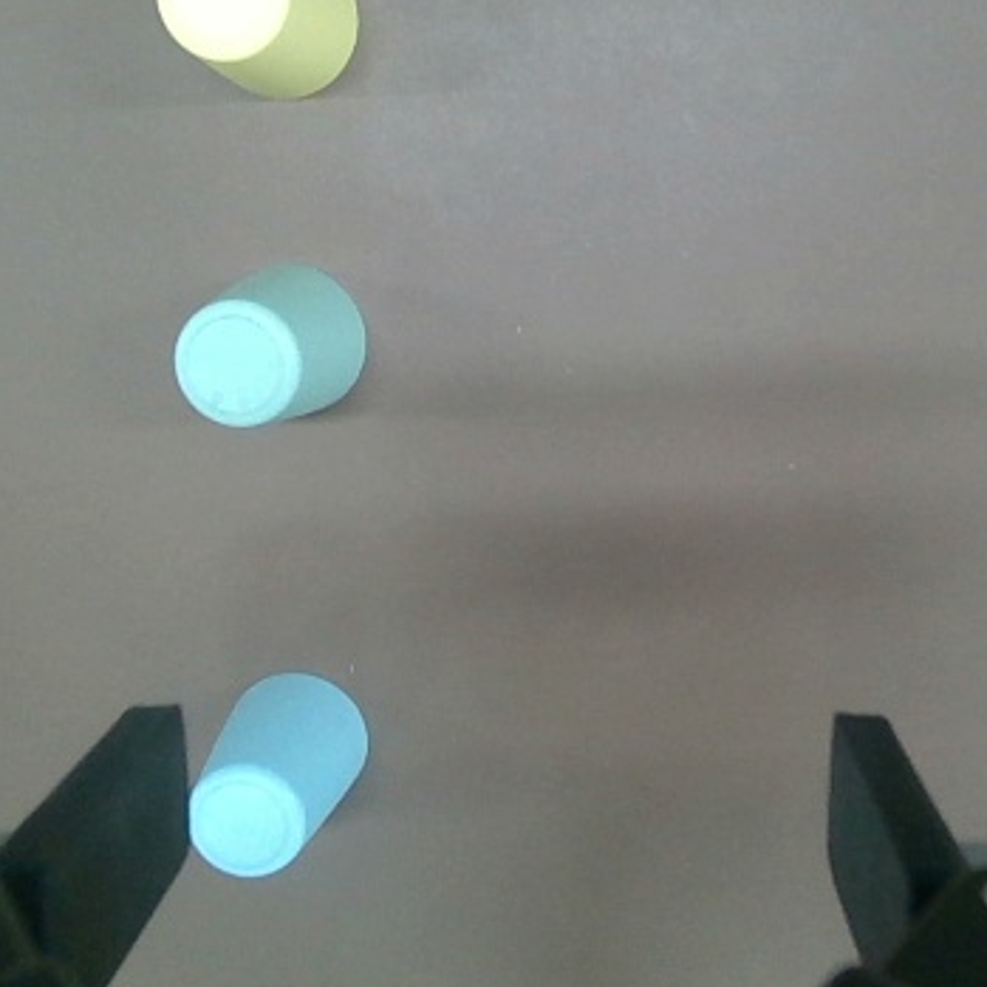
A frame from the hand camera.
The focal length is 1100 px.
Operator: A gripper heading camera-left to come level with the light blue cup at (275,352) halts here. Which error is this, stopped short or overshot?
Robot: stopped short
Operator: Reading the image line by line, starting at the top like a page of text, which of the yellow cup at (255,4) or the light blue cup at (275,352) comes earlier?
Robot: the yellow cup
